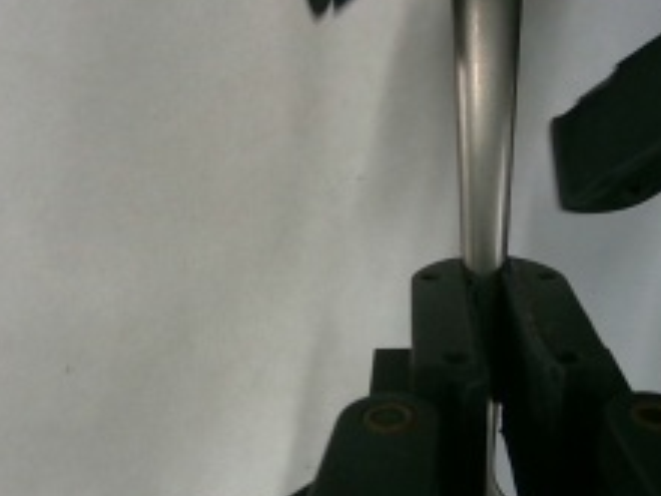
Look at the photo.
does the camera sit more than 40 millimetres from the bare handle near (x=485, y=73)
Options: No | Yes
Yes
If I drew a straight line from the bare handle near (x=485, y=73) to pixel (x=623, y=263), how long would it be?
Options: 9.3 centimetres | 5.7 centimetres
9.3 centimetres
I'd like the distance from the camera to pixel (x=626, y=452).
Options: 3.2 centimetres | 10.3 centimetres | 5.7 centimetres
5.7 centimetres
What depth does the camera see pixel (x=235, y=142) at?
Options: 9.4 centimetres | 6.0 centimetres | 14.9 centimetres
14.9 centimetres
